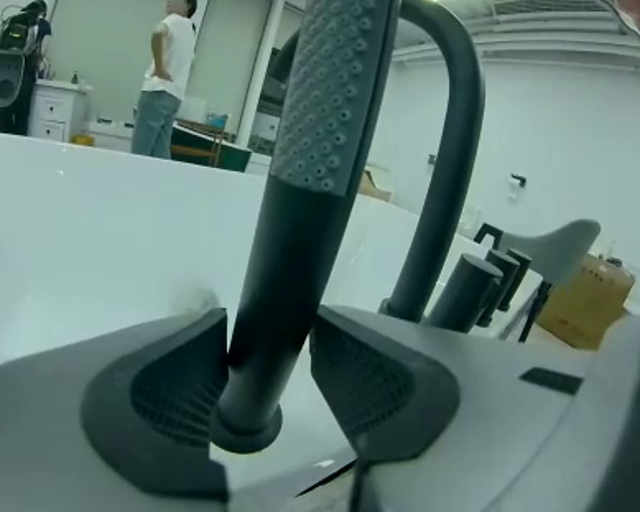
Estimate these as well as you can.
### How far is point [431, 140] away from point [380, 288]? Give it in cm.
298 centimetres

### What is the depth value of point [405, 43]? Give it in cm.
292 centimetres

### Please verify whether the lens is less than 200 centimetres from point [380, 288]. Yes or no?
Yes

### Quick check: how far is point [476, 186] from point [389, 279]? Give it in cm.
258 centimetres

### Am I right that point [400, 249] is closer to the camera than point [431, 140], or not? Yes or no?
Yes

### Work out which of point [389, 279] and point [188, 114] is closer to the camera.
Point [389, 279]

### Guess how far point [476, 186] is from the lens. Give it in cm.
278 centimetres

